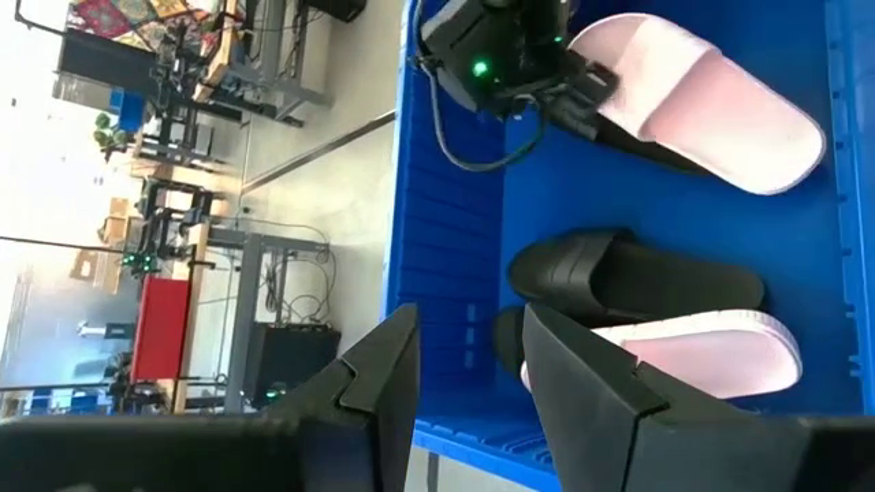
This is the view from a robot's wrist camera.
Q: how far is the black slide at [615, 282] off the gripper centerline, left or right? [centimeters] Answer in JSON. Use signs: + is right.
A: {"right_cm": 17.0}
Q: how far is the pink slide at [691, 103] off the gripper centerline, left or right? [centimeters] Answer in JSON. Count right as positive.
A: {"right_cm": 20.7}
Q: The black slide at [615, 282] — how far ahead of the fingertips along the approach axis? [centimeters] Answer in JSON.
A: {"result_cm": 32.3}
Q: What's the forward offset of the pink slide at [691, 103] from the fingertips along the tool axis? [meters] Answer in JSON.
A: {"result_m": 0.308}
